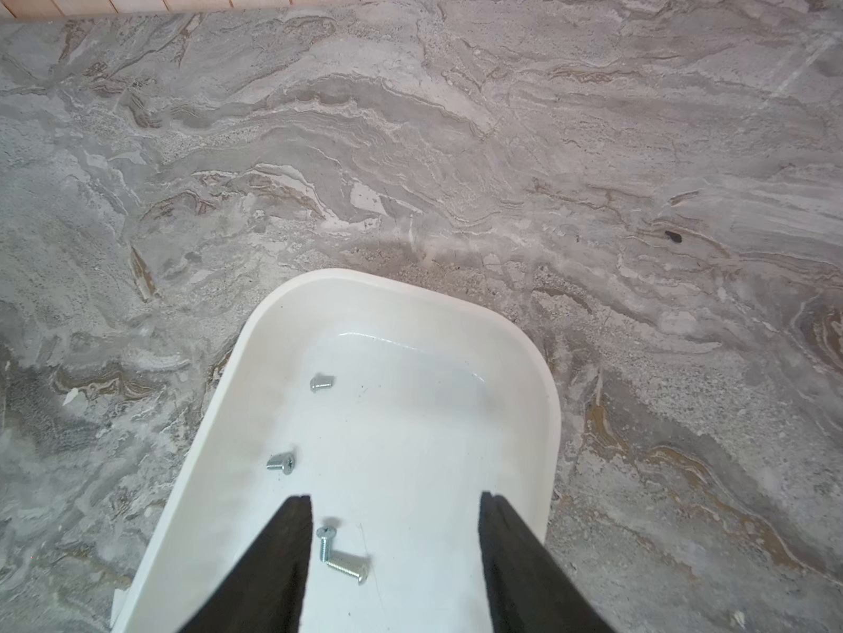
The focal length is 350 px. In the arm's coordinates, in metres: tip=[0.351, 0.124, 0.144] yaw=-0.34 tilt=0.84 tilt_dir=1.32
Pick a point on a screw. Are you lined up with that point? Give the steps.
Screw: pixel (325, 533)
Spot straight below the gripper: (420, 483)
Offset right in the picture ≈ -0.057 m
Offset up in the picture ≈ -0.025 m
Picture right, in the arm's axes = (cos(yaw), sin(yaw)) = (cos(-0.34), sin(-0.34)) = (0.943, -0.333)
Picture up, in the arm's axes = (-sin(yaw), cos(yaw)) = (0.333, 0.943)
Move = offset right × picture right + offset up × picture up = -0.057 × (0.943, -0.333) + (-0.025) × (0.333, 0.943) = (-0.062, -0.005) m
New position = tip + move = (0.351, 0.124) + (-0.062, -0.005) = (0.289, 0.119) m
Length of the move = √((-0.062)² + (-0.005)²) = 0.062 m
Lined up (within 0.02 m)? 0.062 ≥ 0.02, so no
